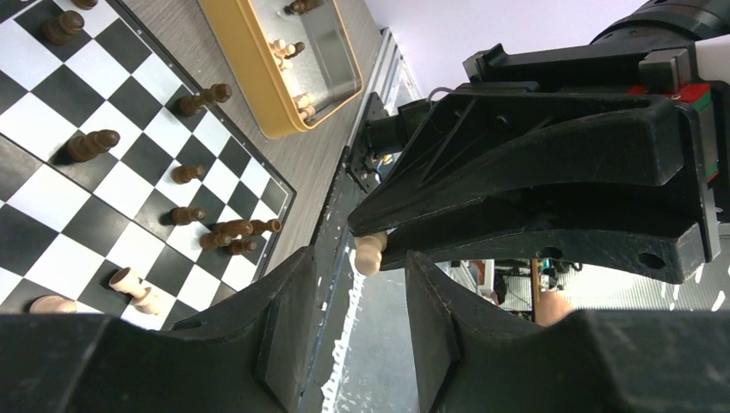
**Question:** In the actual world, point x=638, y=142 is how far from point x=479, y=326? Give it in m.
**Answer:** 0.069 m.

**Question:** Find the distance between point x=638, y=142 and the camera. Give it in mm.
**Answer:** 97 mm.

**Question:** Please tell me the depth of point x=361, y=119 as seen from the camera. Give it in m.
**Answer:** 0.642 m.

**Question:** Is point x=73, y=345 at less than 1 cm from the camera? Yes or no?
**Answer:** No.

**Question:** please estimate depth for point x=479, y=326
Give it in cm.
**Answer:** 7.1 cm.

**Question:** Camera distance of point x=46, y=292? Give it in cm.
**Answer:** 22.6 cm.

